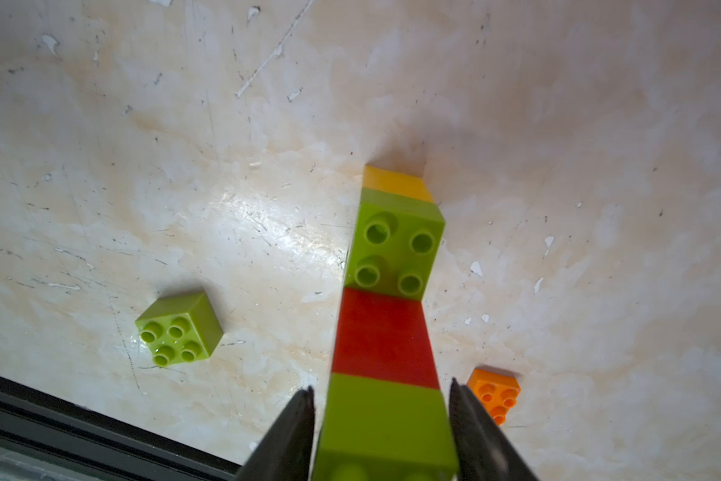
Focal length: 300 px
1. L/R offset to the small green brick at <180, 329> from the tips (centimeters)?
left: 11.1
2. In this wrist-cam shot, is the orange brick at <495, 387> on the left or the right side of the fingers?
right
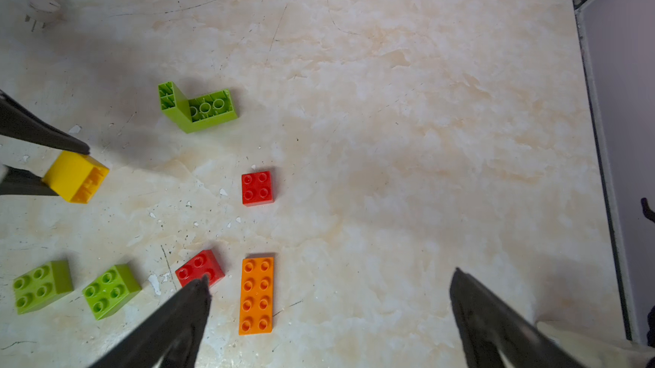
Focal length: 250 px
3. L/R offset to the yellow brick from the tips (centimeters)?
left: 21.3
